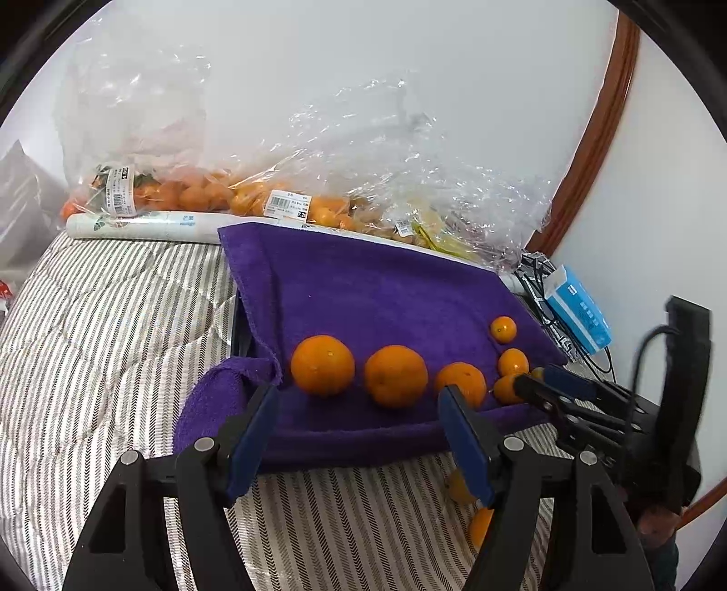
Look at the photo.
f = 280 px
Want the striped cover located at (137,337) closer to the image centre? Push it from which side, right or left?
left
Would rotating the camera to the left push the striped cover located at (137,337) further from the centre of view?
no
